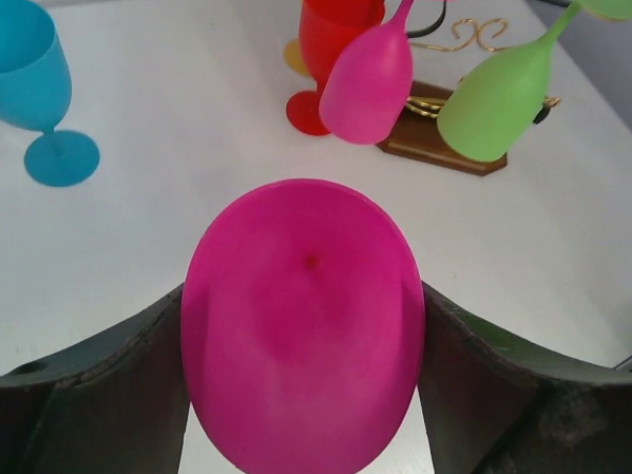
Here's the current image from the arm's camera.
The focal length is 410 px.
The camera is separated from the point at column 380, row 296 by 4.5 inches.
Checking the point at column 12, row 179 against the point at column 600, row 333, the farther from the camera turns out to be the point at column 600, row 333.
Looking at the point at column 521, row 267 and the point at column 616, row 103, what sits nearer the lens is the point at column 521, row 267.
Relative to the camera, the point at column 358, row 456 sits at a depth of 4.5 inches.
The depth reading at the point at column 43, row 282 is 15.5 inches.
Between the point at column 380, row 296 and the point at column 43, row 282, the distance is 15.7 inches.
